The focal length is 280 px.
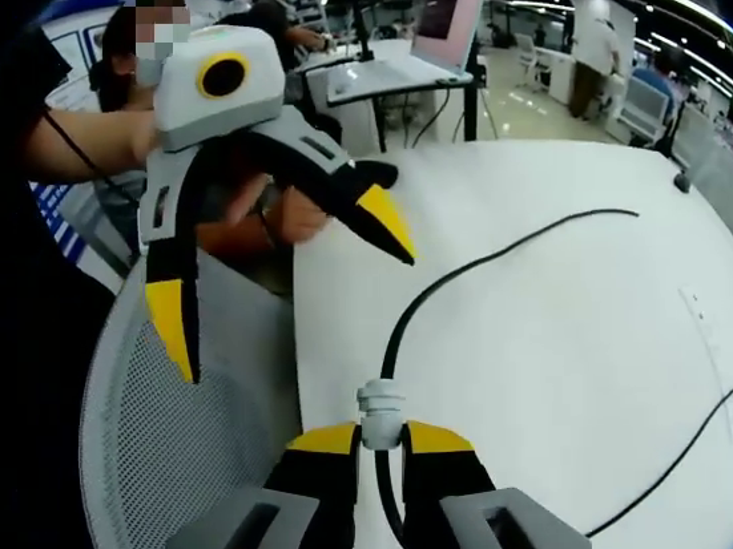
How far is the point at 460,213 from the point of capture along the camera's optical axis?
0.385m

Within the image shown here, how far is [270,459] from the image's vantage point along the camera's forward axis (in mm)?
230

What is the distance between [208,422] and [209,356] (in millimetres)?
65

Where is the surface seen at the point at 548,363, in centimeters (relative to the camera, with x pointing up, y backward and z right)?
(-9.0, -23.5, 18.8)

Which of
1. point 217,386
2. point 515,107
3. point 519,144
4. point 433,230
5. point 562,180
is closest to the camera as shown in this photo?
point 217,386

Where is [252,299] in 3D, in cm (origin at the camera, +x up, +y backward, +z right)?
(-2.9, -31.1, -13.5)

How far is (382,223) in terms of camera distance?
0.503ft

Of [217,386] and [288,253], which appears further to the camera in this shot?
[288,253]

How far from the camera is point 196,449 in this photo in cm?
18.2

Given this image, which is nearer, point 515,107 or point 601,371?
point 601,371

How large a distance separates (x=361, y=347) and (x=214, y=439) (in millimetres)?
177

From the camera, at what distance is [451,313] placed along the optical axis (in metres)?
0.290

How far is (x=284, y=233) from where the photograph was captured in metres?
0.383

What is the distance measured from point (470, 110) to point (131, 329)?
2.464 ft

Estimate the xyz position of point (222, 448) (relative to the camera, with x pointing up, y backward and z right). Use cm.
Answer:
(-16.2, -20.3, -13.7)

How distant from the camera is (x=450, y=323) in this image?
0.929 feet

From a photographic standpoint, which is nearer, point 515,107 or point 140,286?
point 140,286

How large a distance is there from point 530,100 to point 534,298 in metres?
3.774

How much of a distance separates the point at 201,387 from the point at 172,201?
0.185 meters

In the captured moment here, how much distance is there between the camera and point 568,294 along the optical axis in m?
0.278

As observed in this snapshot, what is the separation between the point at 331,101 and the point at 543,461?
0.561 m

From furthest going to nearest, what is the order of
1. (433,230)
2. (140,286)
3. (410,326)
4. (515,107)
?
(515,107)
(433,230)
(410,326)
(140,286)

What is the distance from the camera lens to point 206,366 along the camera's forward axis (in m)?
0.231
